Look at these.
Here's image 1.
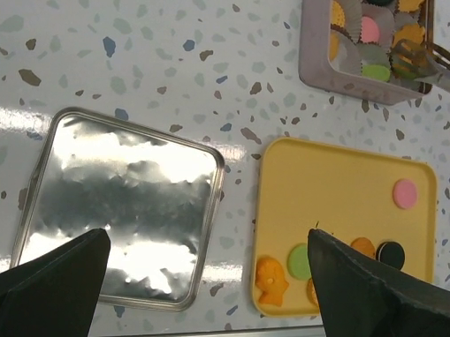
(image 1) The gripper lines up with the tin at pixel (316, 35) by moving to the right.
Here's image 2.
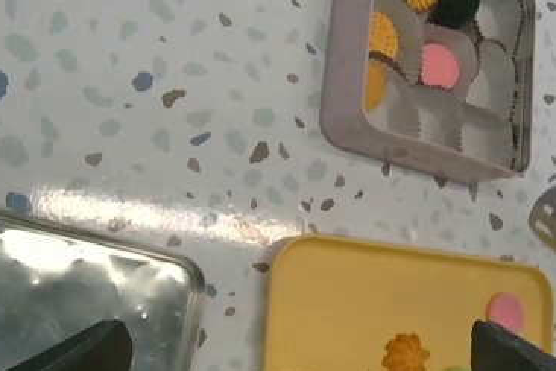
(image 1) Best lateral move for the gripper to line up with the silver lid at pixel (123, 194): left.
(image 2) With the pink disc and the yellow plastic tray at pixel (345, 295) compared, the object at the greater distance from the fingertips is the pink disc.
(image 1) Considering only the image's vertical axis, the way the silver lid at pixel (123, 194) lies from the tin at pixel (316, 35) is down.
